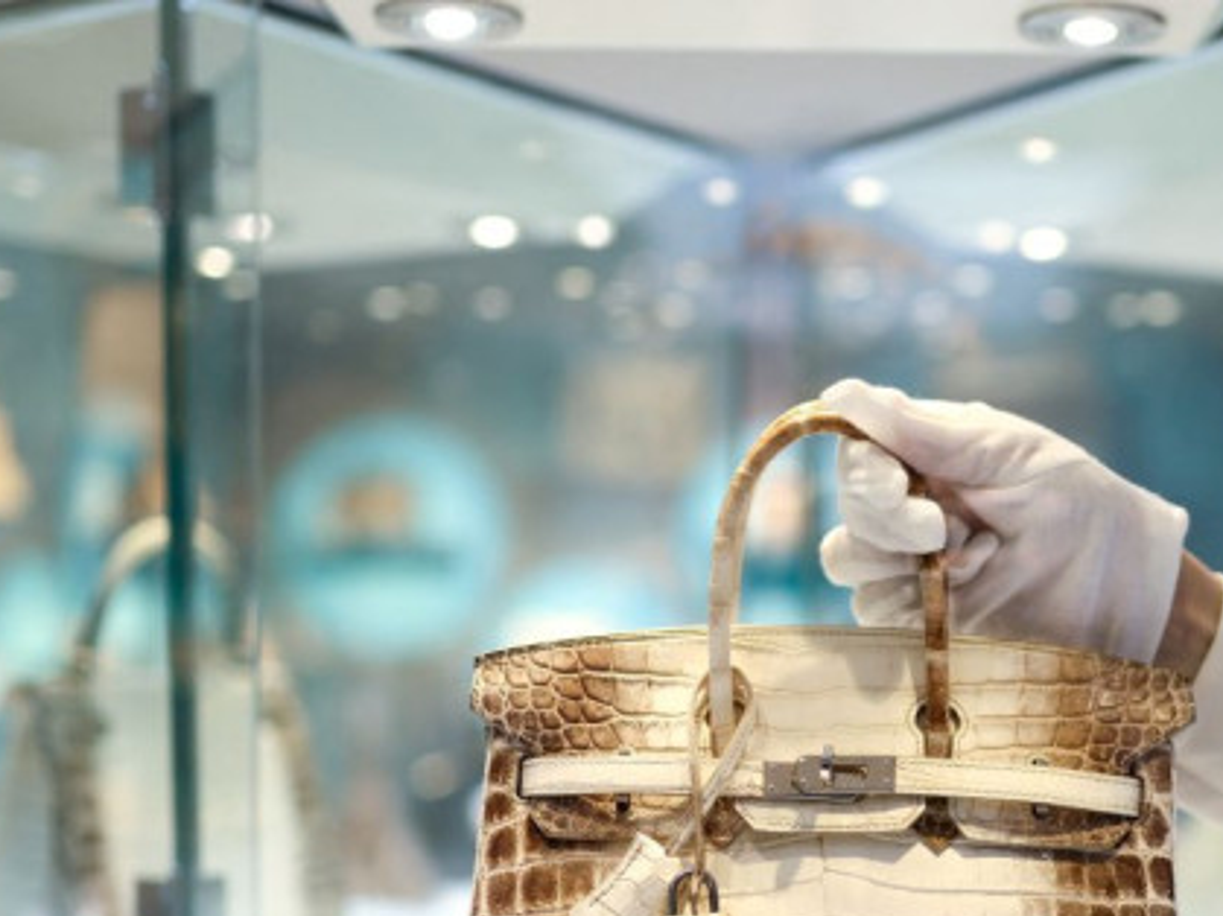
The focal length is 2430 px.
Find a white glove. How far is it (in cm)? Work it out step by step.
Position in the image: (999, 526)
Edges: (839, 465), (1171, 593)
Span in the image = √((1171 − 839)² + (593 − 465)²) = 356 px
True span ≈ 12.9 cm
Depth = focal length × true span ÷ span in the image = 2430 × 12.9 ÷ 356 = 88.1 cm
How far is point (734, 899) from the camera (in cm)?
80.6
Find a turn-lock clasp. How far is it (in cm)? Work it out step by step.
Position in the image: (830, 777)
Edges: (766, 780), (897, 774)
Span in the image = √((897 − 766)² + (780 − 774)²) = 131 px
True span ≈ 4.3 cm
Depth = focal length × true span ÷ span in the image = 2430 × 4.3 ÷ 131 = 79.8 cm
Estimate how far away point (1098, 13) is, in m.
1.032
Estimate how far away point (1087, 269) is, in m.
1.194
